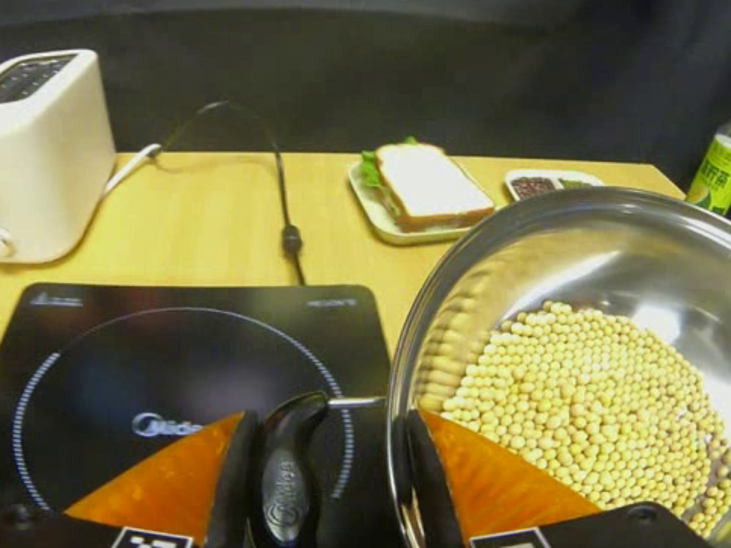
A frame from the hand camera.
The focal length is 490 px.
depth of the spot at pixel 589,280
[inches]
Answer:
10.5 in
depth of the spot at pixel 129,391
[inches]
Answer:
10.1 in
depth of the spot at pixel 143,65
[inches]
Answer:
20.5 in
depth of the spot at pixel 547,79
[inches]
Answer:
25.7 in
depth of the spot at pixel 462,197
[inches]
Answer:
19.3 in
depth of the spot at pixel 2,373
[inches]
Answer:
9.4 in
